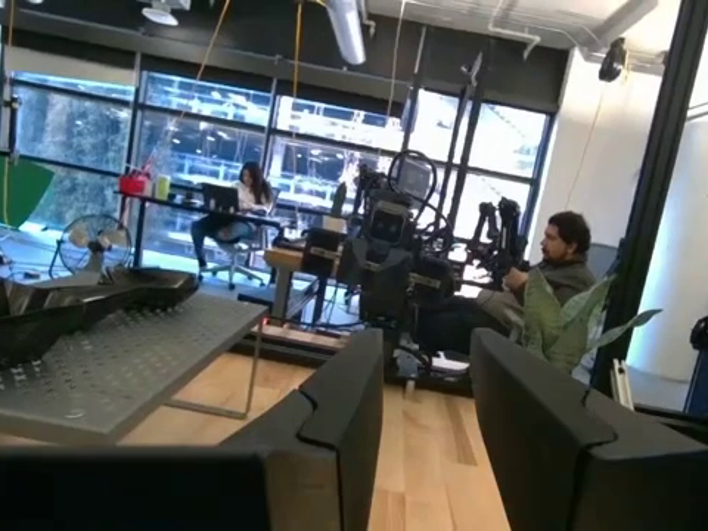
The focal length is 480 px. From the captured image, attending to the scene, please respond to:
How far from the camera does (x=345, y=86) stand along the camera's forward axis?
400.8 centimetres

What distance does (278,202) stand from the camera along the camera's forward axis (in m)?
4.15

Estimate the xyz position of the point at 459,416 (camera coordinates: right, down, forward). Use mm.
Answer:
(152, 217, 674)

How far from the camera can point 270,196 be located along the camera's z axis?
4.15 meters

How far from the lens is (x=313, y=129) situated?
4071mm

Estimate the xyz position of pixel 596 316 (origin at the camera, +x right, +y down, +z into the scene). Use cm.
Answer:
(31.4, 6.6, 59.5)

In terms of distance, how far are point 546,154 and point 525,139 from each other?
0.678 ft

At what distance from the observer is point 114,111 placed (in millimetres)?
4250

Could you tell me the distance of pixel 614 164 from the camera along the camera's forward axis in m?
3.60

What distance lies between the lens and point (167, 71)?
4.18 m

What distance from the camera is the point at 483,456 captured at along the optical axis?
0.57 metres

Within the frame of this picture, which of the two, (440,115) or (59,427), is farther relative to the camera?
(440,115)

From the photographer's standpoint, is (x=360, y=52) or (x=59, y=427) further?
(x=360, y=52)

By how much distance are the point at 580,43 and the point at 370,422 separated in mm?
4155

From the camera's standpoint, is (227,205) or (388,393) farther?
(227,205)

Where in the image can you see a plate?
(31, 301)

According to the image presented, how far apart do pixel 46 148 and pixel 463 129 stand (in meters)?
3.60

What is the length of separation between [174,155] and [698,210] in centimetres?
416.1
